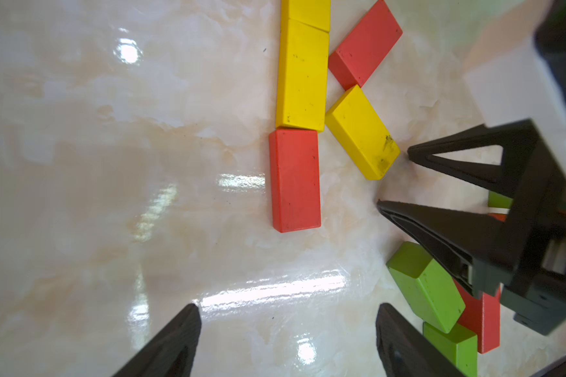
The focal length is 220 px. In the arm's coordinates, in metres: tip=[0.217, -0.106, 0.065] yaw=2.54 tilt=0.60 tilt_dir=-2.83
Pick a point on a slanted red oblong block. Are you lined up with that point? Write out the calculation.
Slanted red oblong block: at (365, 42)
Where the gripper would land if it went straight down: (259, 271)
Gap right in the image ≈ 0.072 m
Gap up in the image ≈ 0.148 m
Image right, in the arm's axes = (cos(yaw), sin(yaw)) = (cos(2.54), sin(2.54)) = (-0.824, 0.566)
Image up, in the arm's axes = (-sin(yaw), cos(yaw)) = (-0.566, -0.824)
Move = gap right · image right + gap up · image up = 0.072 · (-0.824, 0.566) + 0.148 · (-0.566, -0.824) = (-0.143, -0.081) m
New position = tip + move = (0.217, -0.106) + (-0.143, -0.081) = (0.074, -0.187) m
Distance to move = √((-0.143)² + (-0.081)²) = 0.164 m
Lined up (within 0.02 m)? 0.164 ≥ 0.02, so no
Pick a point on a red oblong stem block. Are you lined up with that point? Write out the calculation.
Red oblong stem block: at (295, 180)
Where the gripper would land if it went straight down: (259, 271)
Gap right in the image ≈ 0.019 m
Gap up in the image ≈ 0.055 m
Image right, in the arm's axes = (cos(yaw), sin(yaw)) = (cos(2.54), sin(2.54)) = (-0.824, 0.566)
Image up, in the arm's axes = (-sin(yaw), cos(yaw)) = (-0.566, -0.824)
Move = gap right · image right + gap up · image up = 0.019 · (-0.824, 0.566) + 0.055 · (-0.566, -0.824) = (-0.047, -0.035) m
New position = tip + move = (0.217, -0.106) + (-0.047, -0.035) = (0.170, -0.141) m
Distance to move = √((-0.047)² + (-0.035)²) = 0.059 m
Lined up (within 0.02 m)? 0.059 ≥ 0.02, so no
